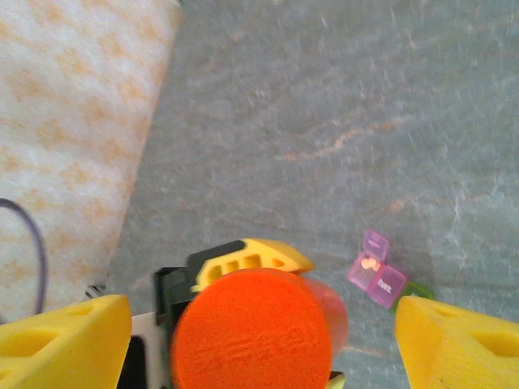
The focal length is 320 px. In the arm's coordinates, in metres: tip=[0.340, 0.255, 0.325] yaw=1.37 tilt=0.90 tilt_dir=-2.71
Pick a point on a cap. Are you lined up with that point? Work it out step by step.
Cap: at (252, 335)
Spot straight below the gripper: (278, 308)
Error right in the picture: about -0.007 m
Error up in the picture: about -0.009 m
Picture right, in the arm's axes = (cos(yaw), sin(yaw)) = (cos(1.37), sin(1.37)) = (0.199, 0.980)
Picture up, in the arm's axes = (-sin(yaw), cos(yaw)) = (-0.980, 0.199)
Move = error right * picture right + error up * picture up = -0.007 * (0.199, 0.980) + (-0.009) * (-0.980, 0.199) = (0.007, -0.009) m
Target = tip + move = (0.340, 0.255) + (0.007, -0.009) = (0.347, 0.246) m
Distance to move = sqrt(0.007^2 + (-0.009)^2) = 0.011 m
Lined up (within 0.02 m)? 0.011 < 0.02, so yes
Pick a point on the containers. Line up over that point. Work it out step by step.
Containers: at (377, 276)
Spot straight below the gripper: (278, 308)
Error right in the picture: about -0.054 m, after correcting for the viewing angle (in raw pixels, the point is right of the landing spot)
Error up in the picture: about 0.001 m
Picture right, in the arm's axes = (cos(yaw), sin(yaw)) = (cos(1.37), sin(1.37)) = (0.199, 0.980)
Picture up, in the arm's axes = (-sin(yaw), cos(yaw)) = (-0.980, 0.199)
Move = error right * picture right + error up * picture up = -0.054 * (0.199, 0.980) + 0.001 * (-0.980, 0.199) = (-0.012, -0.053) m
Target = tip + move = (0.340, 0.255) + (-0.012, -0.053) = (0.328, 0.202) m
Distance to move = sqrt((-0.012)^2 + (-0.053)^2) = 0.054 m
Lined up before moving (within 0.02 m)? 0.054 >= 0.02, so no
